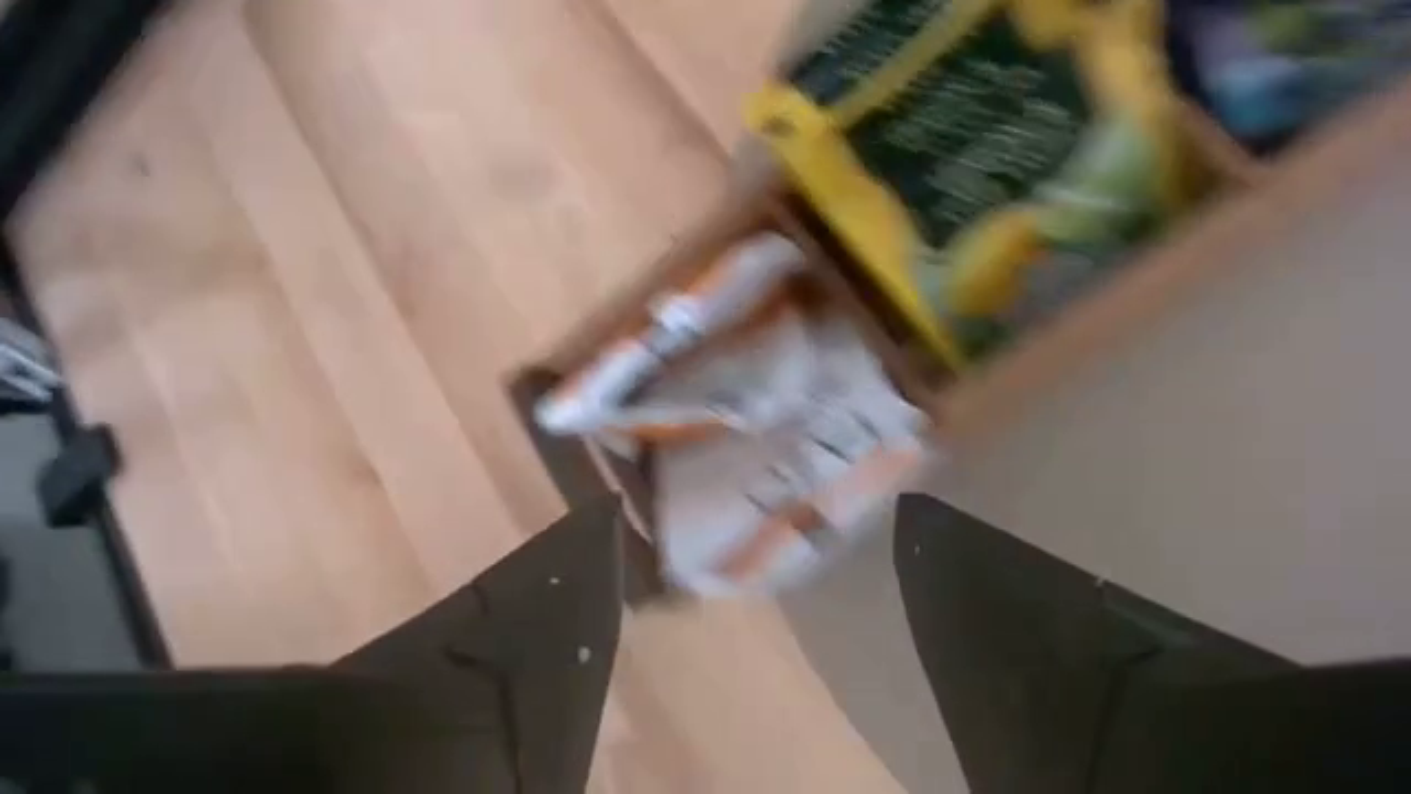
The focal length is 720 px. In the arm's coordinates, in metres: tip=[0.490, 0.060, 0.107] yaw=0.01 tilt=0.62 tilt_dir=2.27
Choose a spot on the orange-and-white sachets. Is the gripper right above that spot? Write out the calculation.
Orange-and-white sachets: at (750, 442)
Where the gripper would land: (839, 511)
Offset right in the image ≈ -0.020 m
Offset up in the image ≈ 0.015 m
Image right, in the arm's axes = (cos(yaw), sin(yaw)) = (cos(0.01), sin(0.01)) = (1.000, 0.010)
Image up, in the arm's axes = (-sin(yaw), cos(yaw)) = (-0.010, 1.000)
Move = offset right * image right + offset up * image up = -0.020 * (1.000, 0.010) + 0.015 * (-0.010, 1.000) = (-0.020, 0.015) m
New position = tip + move = (0.490, 0.060) + (-0.020, 0.015) = (0.470, 0.075) m
Distance to move = sqrt((-0.020)^2 + 0.015^2) = 0.025 m
Lined up (within 0.02 m)? 0.025 >= 0.02, so no
